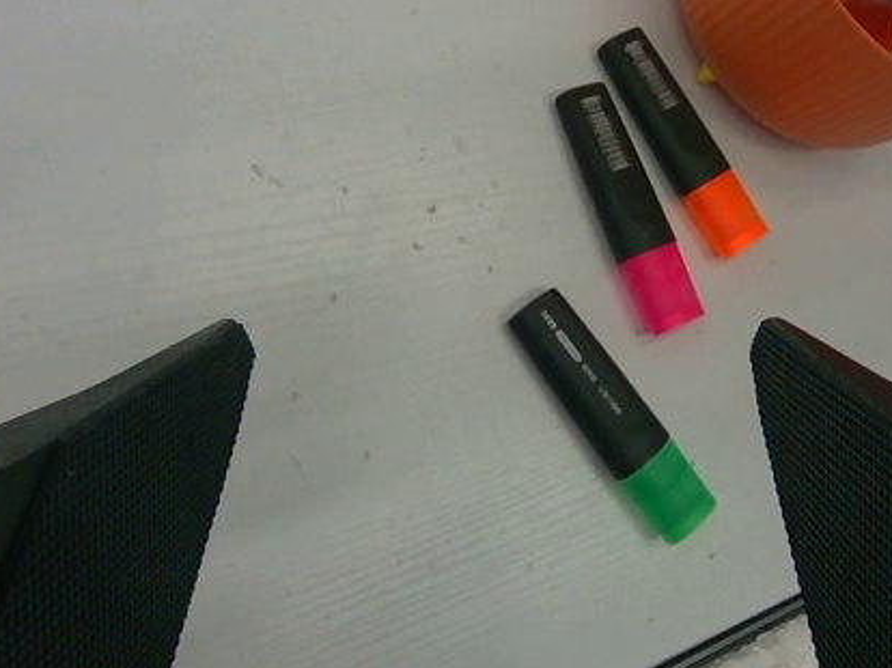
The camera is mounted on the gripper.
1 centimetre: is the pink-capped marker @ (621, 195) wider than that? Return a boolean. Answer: True
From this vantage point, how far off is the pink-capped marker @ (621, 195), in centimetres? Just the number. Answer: 33.4
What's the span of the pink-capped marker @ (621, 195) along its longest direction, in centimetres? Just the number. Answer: 10.3
